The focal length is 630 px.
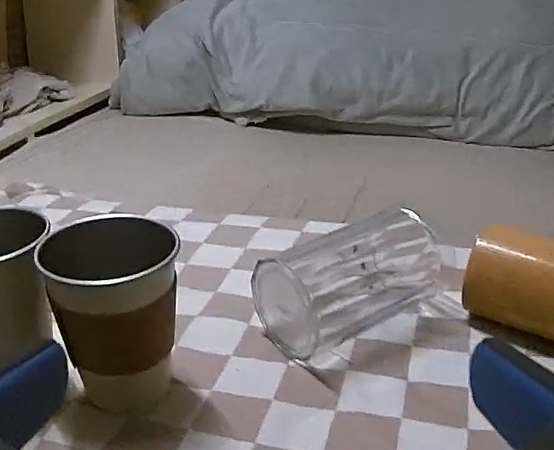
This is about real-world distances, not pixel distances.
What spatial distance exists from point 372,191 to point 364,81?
11.53 inches

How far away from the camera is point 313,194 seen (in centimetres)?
88.9

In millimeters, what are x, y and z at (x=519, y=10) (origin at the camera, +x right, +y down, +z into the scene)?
(472, -411, 1102)

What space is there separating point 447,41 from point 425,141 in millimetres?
195

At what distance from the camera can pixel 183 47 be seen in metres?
1.167

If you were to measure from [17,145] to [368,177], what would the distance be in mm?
601

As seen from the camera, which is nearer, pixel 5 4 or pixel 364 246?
pixel 364 246

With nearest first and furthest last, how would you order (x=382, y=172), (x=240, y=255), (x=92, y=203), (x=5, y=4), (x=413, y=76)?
(x=240, y=255) < (x=92, y=203) < (x=382, y=172) < (x=413, y=76) < (x=5, y=4)

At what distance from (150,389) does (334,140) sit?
789 mm

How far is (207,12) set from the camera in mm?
1193

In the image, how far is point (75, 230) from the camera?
0.377 meters

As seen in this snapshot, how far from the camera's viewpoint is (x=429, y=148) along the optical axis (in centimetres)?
104.7

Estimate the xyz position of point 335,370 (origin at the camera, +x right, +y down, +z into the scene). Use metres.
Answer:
(0.038, 0.096, 0.405)

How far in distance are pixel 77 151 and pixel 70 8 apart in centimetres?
46.7

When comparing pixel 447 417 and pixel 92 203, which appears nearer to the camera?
pixel 447 417

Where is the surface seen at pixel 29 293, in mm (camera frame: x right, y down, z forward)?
(-152, 43, 364)

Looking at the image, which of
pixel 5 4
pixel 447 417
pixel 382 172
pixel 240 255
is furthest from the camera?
pixel 5 4

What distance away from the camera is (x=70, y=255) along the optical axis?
0.373 metres

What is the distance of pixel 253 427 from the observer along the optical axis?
358mm

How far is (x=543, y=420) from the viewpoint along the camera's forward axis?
0.324 feet

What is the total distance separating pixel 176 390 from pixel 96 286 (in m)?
0.109

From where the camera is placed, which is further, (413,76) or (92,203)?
(413,76)

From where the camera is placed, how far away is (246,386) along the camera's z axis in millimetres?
392
